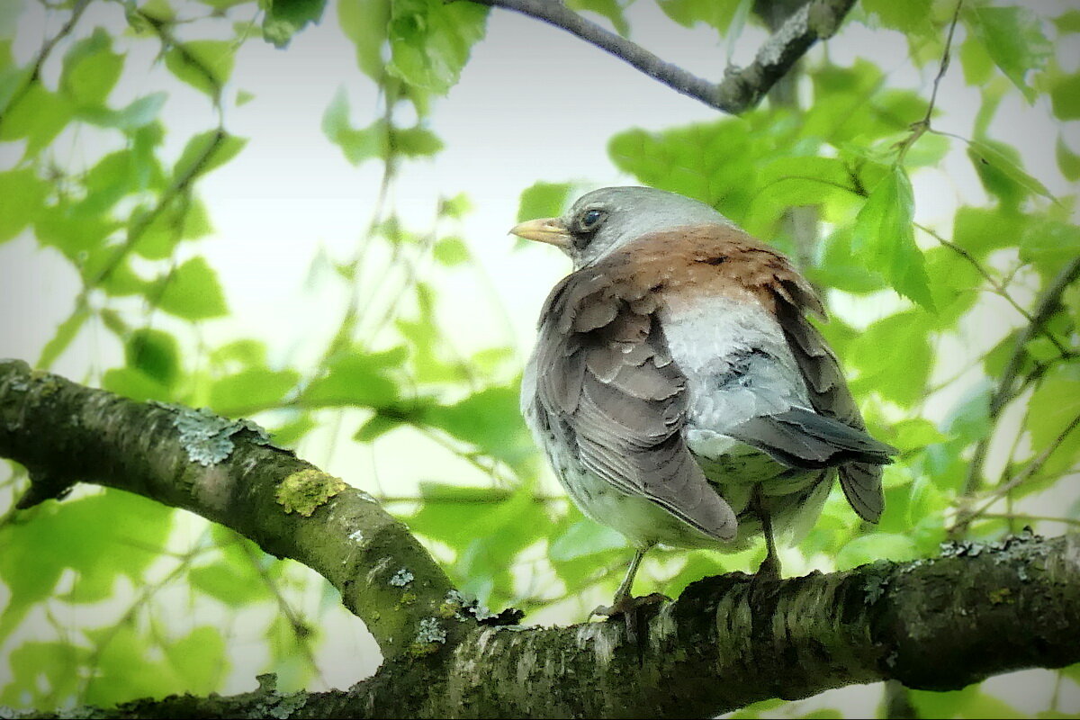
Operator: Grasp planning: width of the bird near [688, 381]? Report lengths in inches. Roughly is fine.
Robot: 4 inches
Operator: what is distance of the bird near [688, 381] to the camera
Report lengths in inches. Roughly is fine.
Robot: 17 inches
